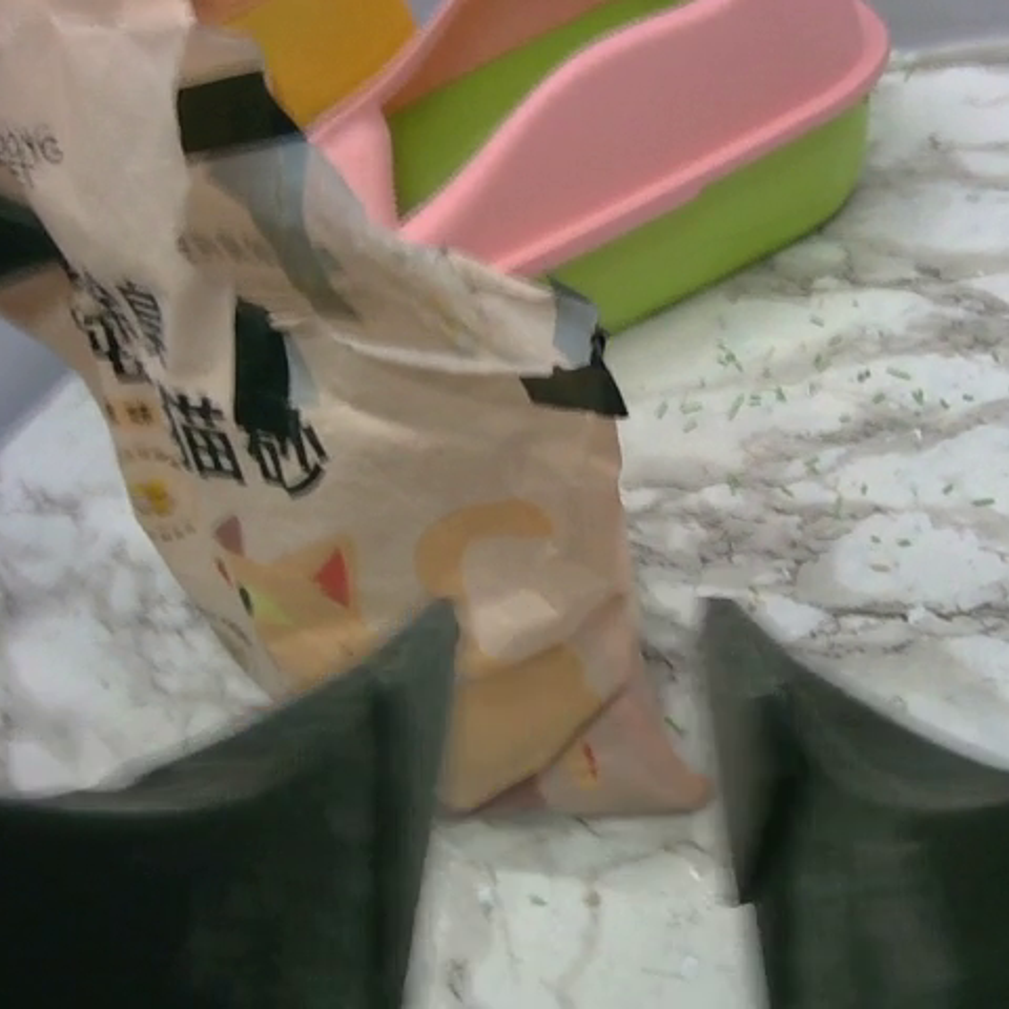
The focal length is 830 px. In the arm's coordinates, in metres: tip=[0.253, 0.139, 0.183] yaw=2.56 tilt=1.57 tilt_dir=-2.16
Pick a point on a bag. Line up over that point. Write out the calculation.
Bag: pixel (364, 429)
Where the gripper would land: (770, 875)
Offset right in the picture ≈ -0.057 m
Offset up in the picture ≈ 0.064 m
Picture right, in the arm's axes = (cos(yaw), sin(yaw)) = (cos(2.56), sin(2.56)) = (-0.836, 0.549)
Picture up, in the arm's axes = (-sin(yaw), cos(yaw)) = (-0.549, -0.836)
Move = offset right × picture right + offset up × picture up = -0.057 × (-0.836, 0.549) + 0.064 × (-0.549, -0.836) = (0.013, -0.085) m
Target = tip + move = (0.253, 0.139) + (0.013, -0.085) = (0.266, 0.054) m
Length of the move = √(0.013² + (-0.085)²) = 0.086 m
Lined up before moving (within 0.02 m)? 0.086 ≥ 0.02, so no
